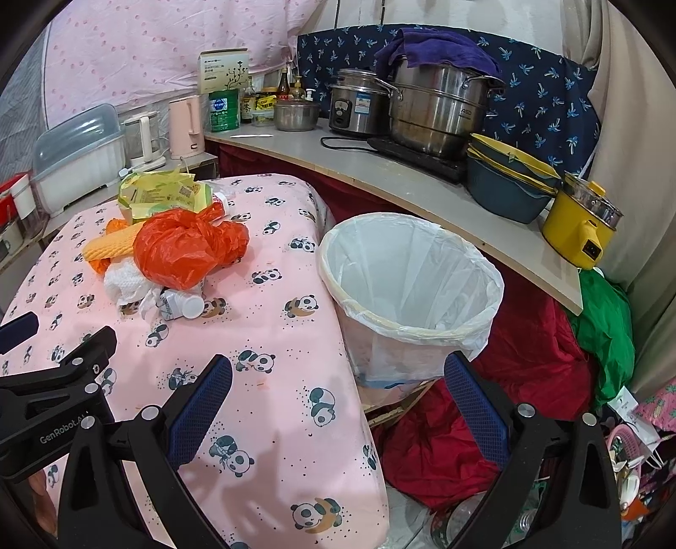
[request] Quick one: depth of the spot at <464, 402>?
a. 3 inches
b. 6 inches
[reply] a
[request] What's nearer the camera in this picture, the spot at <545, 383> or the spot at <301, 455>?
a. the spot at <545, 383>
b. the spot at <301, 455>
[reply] b
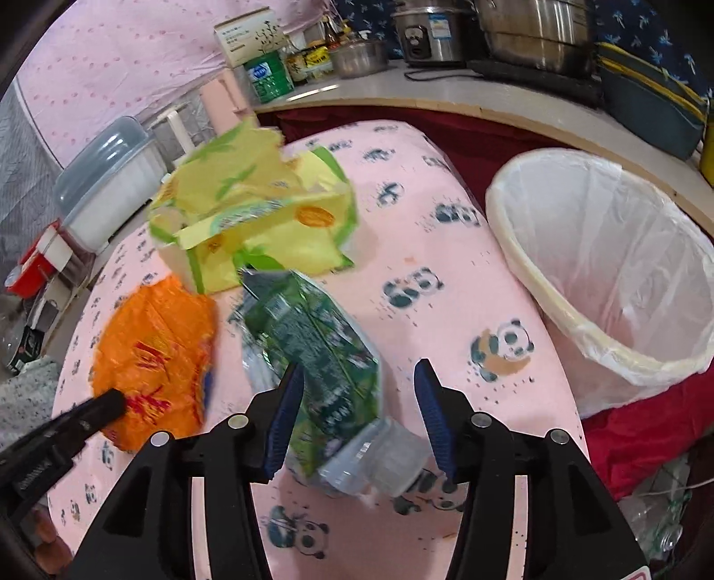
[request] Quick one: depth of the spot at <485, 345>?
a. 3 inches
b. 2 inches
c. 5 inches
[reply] c
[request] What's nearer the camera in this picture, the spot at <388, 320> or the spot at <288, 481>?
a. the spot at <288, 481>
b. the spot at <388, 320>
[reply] a
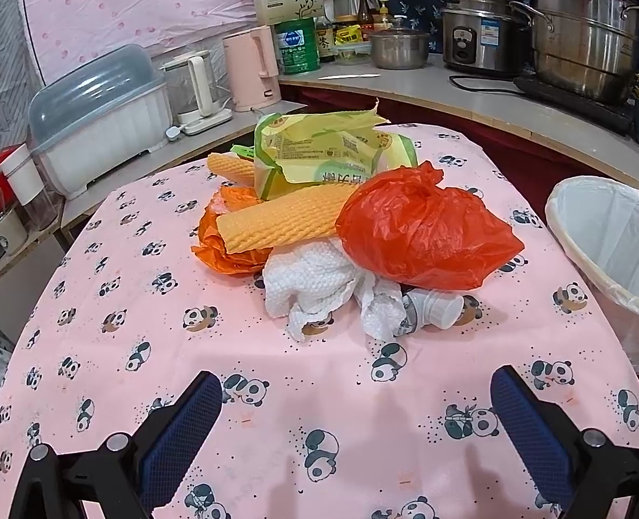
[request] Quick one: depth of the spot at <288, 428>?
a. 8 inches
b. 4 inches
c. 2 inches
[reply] a
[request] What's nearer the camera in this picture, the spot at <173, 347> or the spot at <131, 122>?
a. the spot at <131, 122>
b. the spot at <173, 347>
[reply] b
